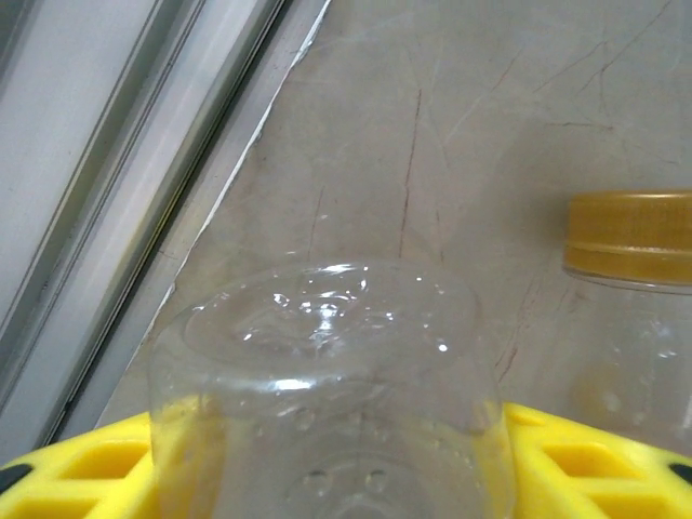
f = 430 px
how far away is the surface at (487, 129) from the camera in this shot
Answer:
About 10.3 centimeters.
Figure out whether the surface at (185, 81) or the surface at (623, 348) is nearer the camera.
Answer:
The surface at (185, 81) is in front.
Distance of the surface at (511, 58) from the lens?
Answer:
About 9.9 centimeters.
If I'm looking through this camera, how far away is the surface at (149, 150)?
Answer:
I'd estimate 9.6 centimeters.
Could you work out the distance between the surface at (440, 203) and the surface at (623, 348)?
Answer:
About 7.1 centimeters, straight-line.
